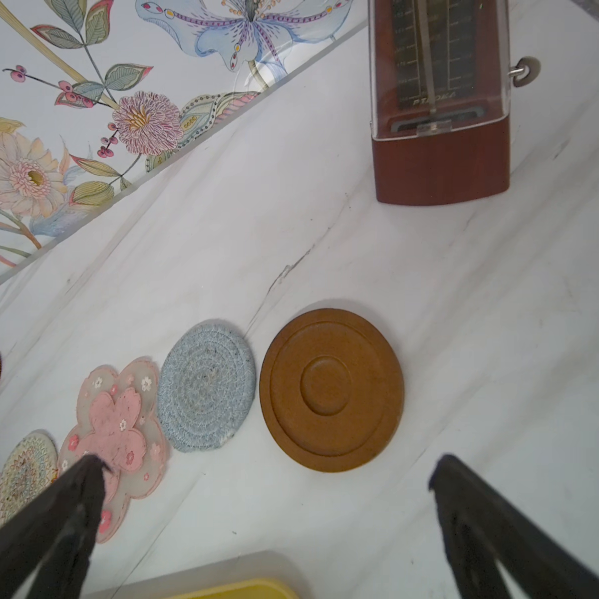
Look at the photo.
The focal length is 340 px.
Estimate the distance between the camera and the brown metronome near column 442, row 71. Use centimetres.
19.2
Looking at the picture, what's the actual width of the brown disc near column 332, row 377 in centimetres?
10.7
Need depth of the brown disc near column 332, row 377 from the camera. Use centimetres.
25.1
